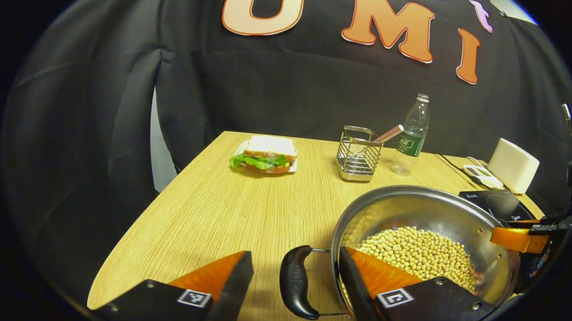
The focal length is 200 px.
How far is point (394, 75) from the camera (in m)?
0.58
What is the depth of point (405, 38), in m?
0.49
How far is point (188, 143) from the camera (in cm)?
68.7
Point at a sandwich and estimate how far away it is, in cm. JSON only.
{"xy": [268, 157], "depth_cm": 37.9}
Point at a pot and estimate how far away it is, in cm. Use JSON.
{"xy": [429, 209], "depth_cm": 23.1}
